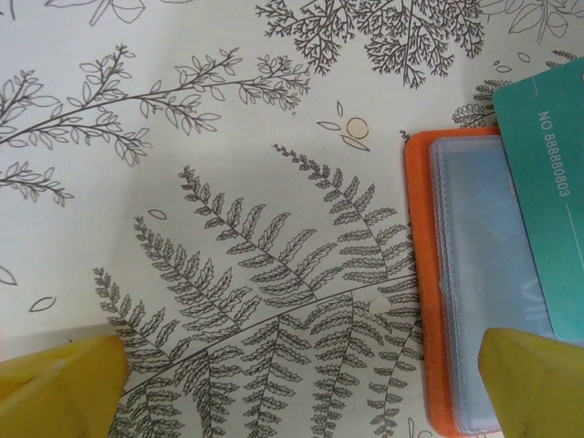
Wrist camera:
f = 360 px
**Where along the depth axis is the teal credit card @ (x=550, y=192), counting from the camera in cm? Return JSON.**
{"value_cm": 10.8}

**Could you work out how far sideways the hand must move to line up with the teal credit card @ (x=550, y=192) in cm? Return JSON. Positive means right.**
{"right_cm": 7.6}

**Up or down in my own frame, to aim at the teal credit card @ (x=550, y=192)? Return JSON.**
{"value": "up"}

